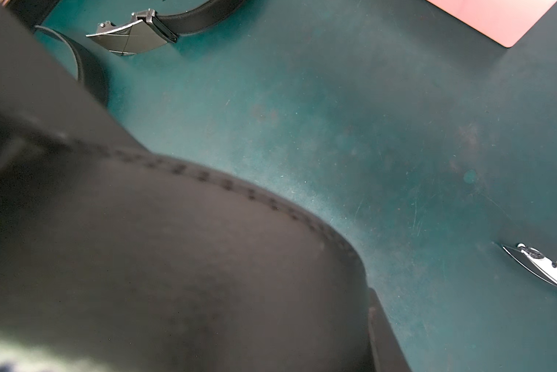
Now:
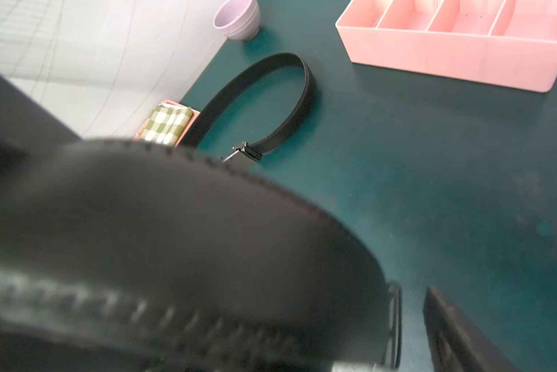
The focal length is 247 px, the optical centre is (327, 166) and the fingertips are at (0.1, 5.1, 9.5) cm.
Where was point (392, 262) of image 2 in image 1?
[332, 189]
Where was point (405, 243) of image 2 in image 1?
[347, 173]
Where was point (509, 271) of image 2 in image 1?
[433, 208]
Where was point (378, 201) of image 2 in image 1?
[327, 126]
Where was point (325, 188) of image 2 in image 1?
[265, 99]
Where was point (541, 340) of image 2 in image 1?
[443, 262]
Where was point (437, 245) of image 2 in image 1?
[378, 179]
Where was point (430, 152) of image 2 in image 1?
[388, 83]
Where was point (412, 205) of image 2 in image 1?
[361, 136]
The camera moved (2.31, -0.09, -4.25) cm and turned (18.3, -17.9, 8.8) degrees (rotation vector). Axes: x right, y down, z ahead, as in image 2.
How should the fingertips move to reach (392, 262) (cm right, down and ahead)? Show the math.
Same point in image 1: (332, 189)
Lens distortion: small
Corrected for the turn = (332, 189) rotated by (-18.3, 17.9, -8.8) degrees = (428, 271)
Disparity in x = 428 - 392 = 36 px
Pixels from centre = 428 - 327 = 101 px
Depth = (focal length · move right - pixels from centre · move ahead) / disparity = (247 · 2.31 - 101 · (-4.25)) / 36 = (570.57 - (-429.25)) / 36 = 999.82 / 36 = 27.8 cm
Right of the camera ≈ 7.2 cm
Down from the camera ≈ 10.1 cm
From the fingertips = (right, down, depth) - fingertips = (7.2, 10.1, 27.8) - (0.1, 5.1, 9.5) = (7.1, 5.0, 18.3) cm
Between the fingers? no
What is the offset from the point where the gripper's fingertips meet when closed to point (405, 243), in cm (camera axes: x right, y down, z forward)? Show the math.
Same point in image 1: (347, 173)
Lens distortion: small
Corrected for the turn = (347, 173) rotated by (-18.3, 17.9, -8.8) degrees = (442, 250)
Disparity in x = 442 - 405 = 37 px
Pixels from centre = 442 - 327 = 115 px
Depth = (focal length · move right - pixels from centre · move ahead) / disparity = (247 · 2.31 - 115 · (-4.25)) / 37 = (570.57 - (-488.75)) / 37 = 1059.32 / 37 = 28.6 cm
Right of the camera ≈ 9.0 cm
Down from the camera ≈ 8.3 cm
From the fingertips = (right, down, depth) - fingertips = (9.0, 8.3, 28.6) - (0.1, 5.1, 9.5) = (8.9, 3.2, 19.1) cm
Between the fingers? no
